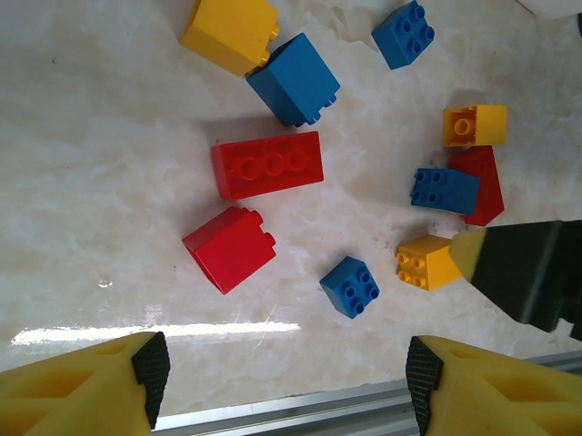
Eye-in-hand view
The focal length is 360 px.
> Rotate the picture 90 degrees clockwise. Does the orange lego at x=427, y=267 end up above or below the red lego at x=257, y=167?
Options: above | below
below
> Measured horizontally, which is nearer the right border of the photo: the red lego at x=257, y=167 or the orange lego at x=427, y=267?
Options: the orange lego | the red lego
the orange lego
